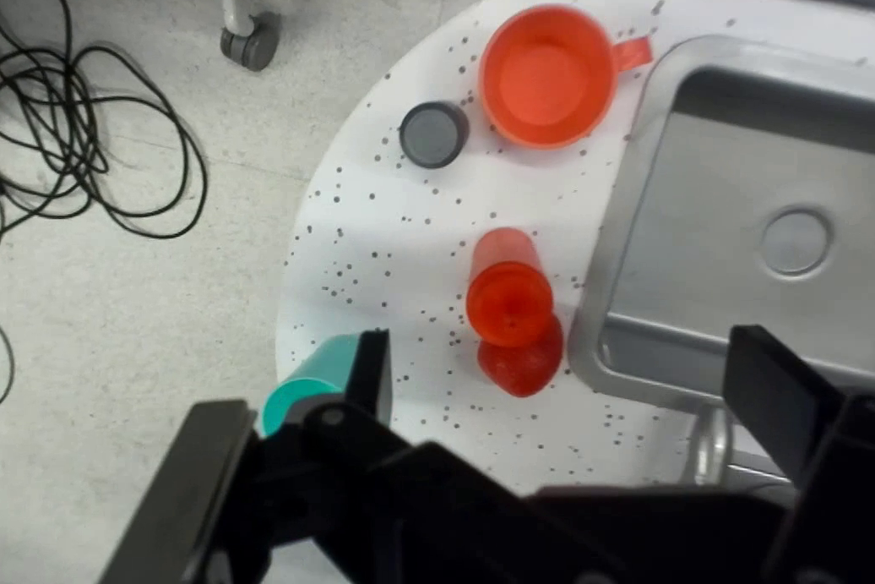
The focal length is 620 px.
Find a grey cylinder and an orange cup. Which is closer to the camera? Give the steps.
Grey cylinder: at (434, 133), depth ≈ 26.0 cm
Orange cup: at (550, 77), depth ≈ 29.6 cm
Comparison: 26.0 < 29.6
Closer to the camera: grey cylinder
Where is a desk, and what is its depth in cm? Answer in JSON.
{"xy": [413, 255], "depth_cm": 33.1}
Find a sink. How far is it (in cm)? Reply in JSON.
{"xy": [702, 229], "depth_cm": 37.1}
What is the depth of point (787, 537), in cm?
7.5
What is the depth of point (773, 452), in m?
0.14
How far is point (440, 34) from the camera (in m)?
0.30
